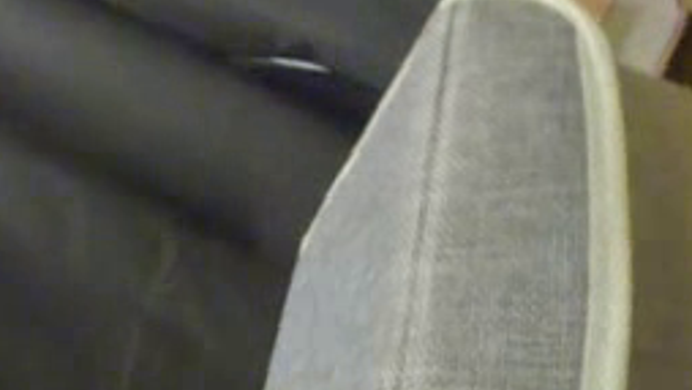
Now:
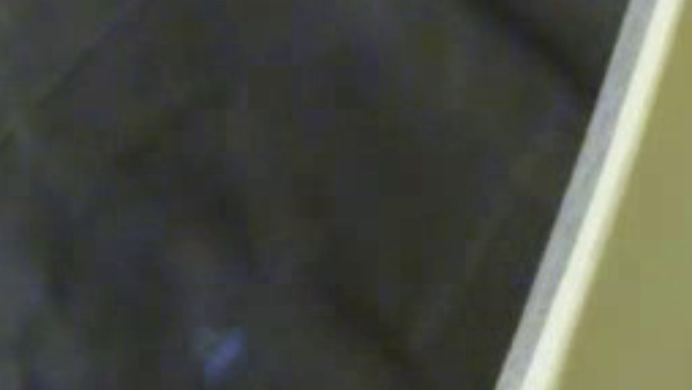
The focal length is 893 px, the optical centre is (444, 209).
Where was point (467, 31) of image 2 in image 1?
[79, 193]
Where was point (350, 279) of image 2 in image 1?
out of view
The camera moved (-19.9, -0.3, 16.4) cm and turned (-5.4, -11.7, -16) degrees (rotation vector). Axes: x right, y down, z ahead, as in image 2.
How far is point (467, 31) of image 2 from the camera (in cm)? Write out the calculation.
Match in image 1: (79, 193)
Lens distortion: too large to triangulate
Estimated depth ≈ 82.3 cm
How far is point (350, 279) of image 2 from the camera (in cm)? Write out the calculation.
Match in image 1: out of view, so can't triangulate
Estimated depth ≈ 68.7 cm
